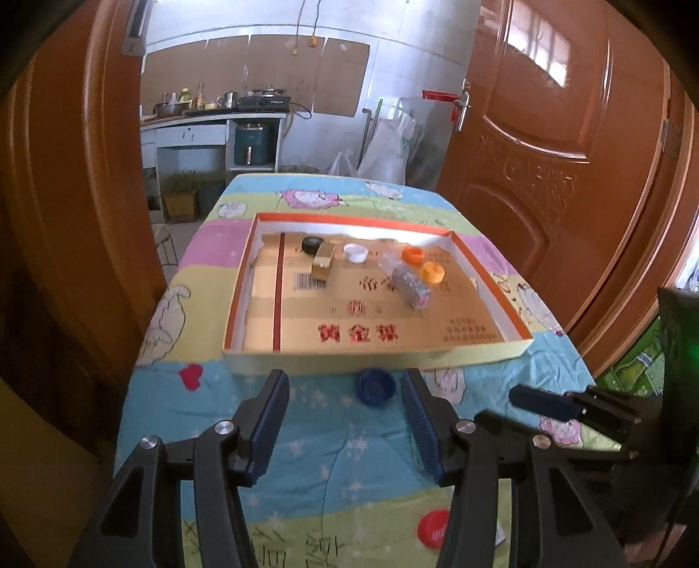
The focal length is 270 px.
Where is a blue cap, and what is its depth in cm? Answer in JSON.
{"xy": [377, 386], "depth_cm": 20.4}
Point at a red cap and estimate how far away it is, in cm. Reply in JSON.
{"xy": [434, 528], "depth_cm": 12.4}
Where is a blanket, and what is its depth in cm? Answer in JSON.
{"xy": [332, 455], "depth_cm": 16.5}
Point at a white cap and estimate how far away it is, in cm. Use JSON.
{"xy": [355, 252], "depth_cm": 32.3}
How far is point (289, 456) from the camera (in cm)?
15.8
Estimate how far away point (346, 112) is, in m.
1.673
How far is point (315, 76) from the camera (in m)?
1.429
